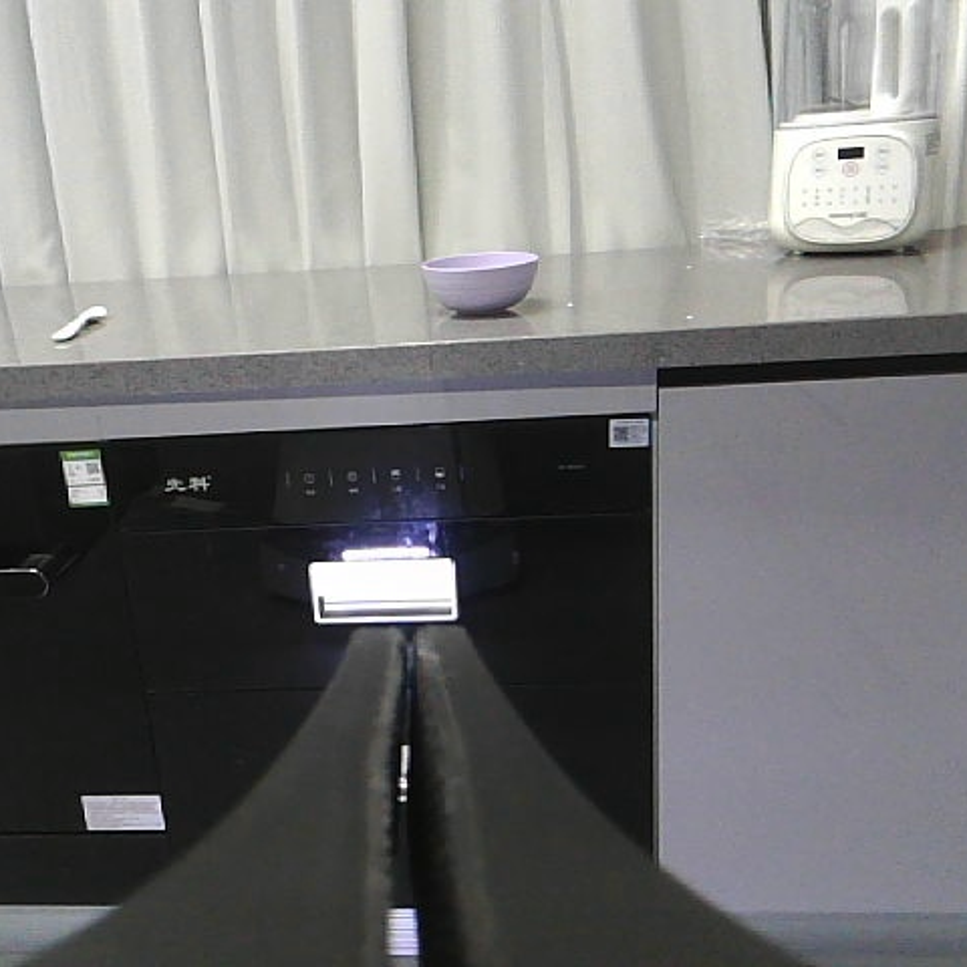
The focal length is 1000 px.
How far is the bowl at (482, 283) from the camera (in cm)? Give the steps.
Physical size ≈ 11.3 cm
Endpoints: (428, 283), (530, 283)
Size in the image = 530 − 428 = 102 px
Distance from the camera = focal length × physical size / size in the image = 1000 × 11.3 / 102 = 110.8 cm
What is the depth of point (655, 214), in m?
1.55
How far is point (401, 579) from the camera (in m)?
1.10
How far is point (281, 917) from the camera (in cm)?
6.1
